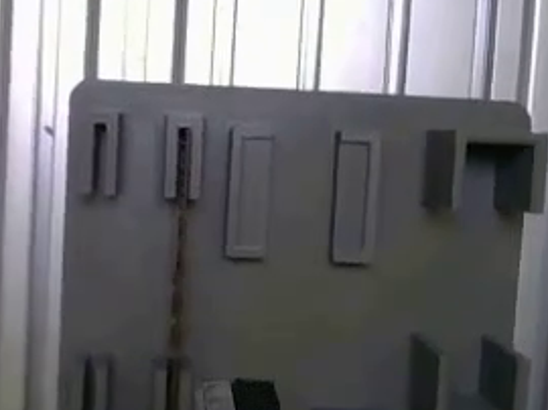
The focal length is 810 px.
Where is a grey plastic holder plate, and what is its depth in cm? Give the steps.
Location: (354, 226)
Edge pixels: (65, 268), (515, 291)
Size in pixels = √((515 − 65)² + (291 − 268)²) = 451 px
True size ≈ 20.4 cm
Depth = focal length × true size ÷ size in pixels = 810 × 20.4 ÷ 451 = 36.6 cm
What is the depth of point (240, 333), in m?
0.36
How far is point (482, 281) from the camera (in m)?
0.36
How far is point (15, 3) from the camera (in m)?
0.36
